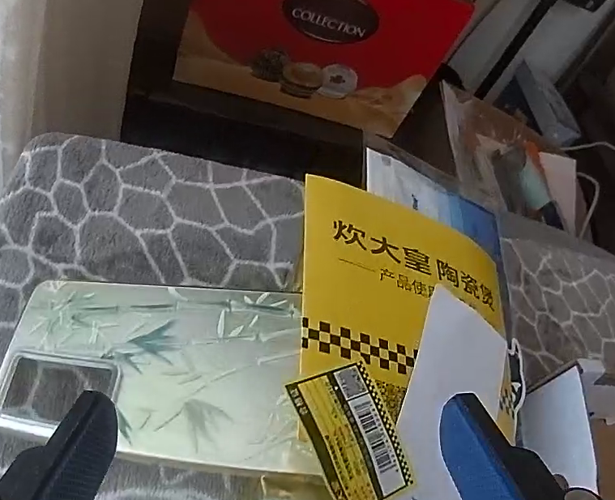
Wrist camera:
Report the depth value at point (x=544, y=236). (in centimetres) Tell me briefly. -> Point (x=544, y=236) has a depth from the camera of 43.8cm.
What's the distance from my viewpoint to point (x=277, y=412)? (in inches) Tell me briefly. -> Point (x=277, y=412) appears at a camera distance of 6.8in.
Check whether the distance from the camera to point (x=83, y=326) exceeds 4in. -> Yep
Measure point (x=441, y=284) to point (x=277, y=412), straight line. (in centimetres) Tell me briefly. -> From point (x=441, y=284) to point (x=277, y=412) it is 9.3cm.
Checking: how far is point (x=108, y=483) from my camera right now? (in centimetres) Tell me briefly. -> The depth of point (x=108, y=483) is 18.0cm.
